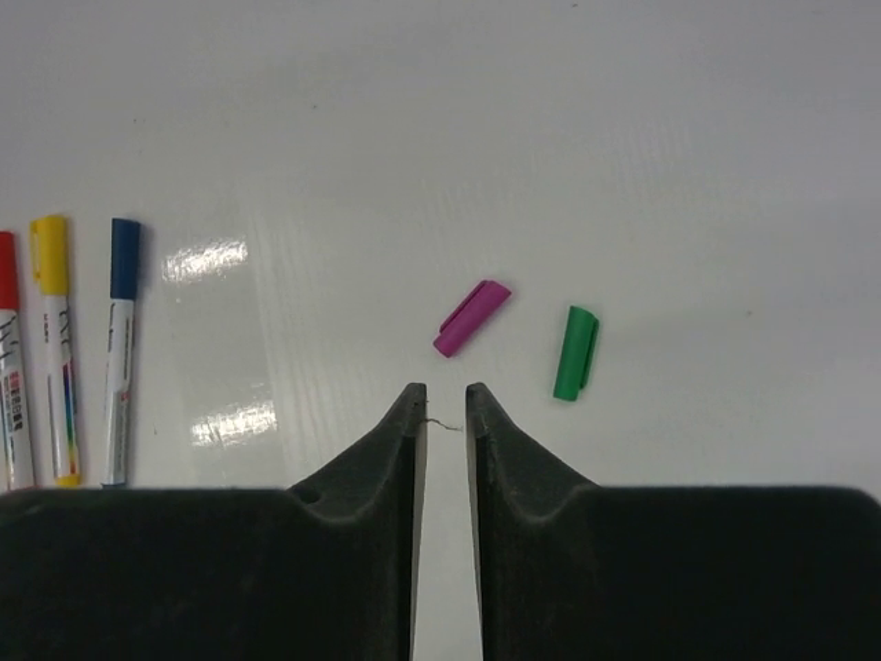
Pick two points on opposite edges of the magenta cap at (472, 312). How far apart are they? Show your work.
Actual span ~ 4.2 cm
Endpoints: (437, 351), (500, 283)
Span in pixels = sqrt((500 - 437)**2 + (351 - 283)**2) = 93 px
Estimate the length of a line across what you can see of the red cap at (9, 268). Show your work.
Actual span ~ 4.1 cm
Endpoints: (9, 232), (9, 309)
Span in pixels = 309 - 232 = 77 px
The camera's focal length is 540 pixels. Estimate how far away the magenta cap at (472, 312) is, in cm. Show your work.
Depth = focal length * actual span / span in pixels = 540 * 4.2 / 93 = 24.4 cm
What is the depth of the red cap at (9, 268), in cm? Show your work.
Depth = focal length * actual span / span in pixels = 540 * 4.1 / 77 = 28.8 cm
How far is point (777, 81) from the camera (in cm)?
23.8
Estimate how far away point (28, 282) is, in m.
0.281
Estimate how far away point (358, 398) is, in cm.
25.9
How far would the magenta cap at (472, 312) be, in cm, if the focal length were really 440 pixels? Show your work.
Depth = focal length * actual span / span in pixels = 440 * 4.2 / 93 = 19.9 cm
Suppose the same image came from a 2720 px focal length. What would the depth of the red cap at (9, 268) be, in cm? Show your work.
Depth = focal length * actual span / span in pixels = 2720 * 4.1 / 77 = 144.8 cm
